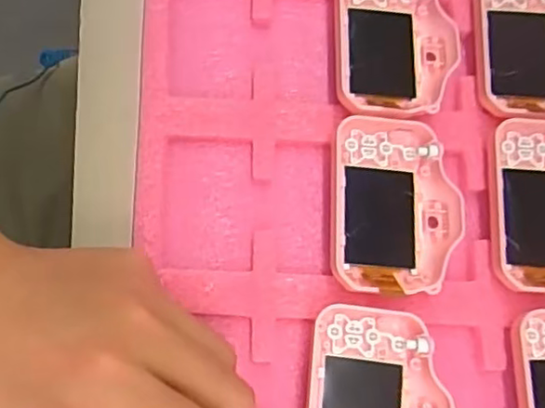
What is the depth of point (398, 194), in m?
0.289
